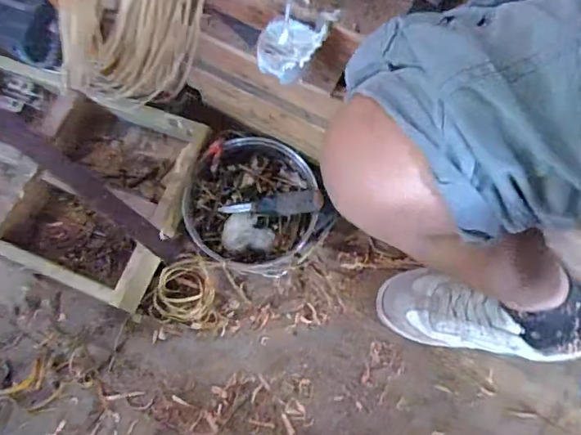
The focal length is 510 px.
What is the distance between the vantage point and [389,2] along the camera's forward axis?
0.453m

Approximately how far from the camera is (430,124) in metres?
0.316

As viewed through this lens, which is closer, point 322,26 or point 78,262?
point 322,26

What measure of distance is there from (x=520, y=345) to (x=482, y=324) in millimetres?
45

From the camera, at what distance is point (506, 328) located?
570 mm

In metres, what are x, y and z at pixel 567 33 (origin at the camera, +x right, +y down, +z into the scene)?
(0.168, -0.112, 0.309)

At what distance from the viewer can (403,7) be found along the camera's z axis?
0.452 m

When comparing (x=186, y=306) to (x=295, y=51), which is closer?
(x=295, y=51)

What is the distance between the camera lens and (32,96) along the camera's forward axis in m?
0.735

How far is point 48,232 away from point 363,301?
432mm

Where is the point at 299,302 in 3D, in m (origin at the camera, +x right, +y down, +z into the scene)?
(0.012, 0.112, 0.669)

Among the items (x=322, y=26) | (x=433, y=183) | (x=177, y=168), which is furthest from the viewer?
(x=177, y=168)

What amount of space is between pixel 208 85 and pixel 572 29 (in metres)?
0.414

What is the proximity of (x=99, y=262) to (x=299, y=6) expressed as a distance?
1.365ft

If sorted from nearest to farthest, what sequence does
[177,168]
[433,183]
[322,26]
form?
[433,183], [322,26], [177,168]

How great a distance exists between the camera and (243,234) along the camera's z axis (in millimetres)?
667

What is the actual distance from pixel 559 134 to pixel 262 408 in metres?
0.479

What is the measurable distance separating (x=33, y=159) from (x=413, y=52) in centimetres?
52.4

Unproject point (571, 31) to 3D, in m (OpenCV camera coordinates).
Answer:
(0.171, -0.113, 0.308)

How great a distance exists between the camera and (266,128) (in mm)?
662

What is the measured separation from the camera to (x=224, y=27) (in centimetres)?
51.7

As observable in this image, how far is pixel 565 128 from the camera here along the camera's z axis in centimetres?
31.5

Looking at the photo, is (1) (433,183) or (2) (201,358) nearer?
(1) (433,183)
